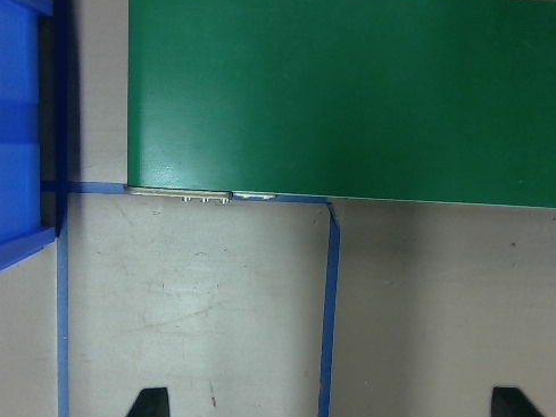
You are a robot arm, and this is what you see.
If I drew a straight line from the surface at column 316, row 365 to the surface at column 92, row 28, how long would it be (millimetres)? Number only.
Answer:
350
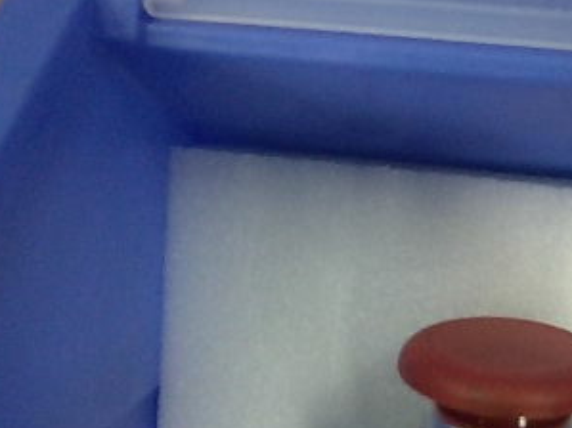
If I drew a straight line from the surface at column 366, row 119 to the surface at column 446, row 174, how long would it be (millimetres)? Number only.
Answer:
28
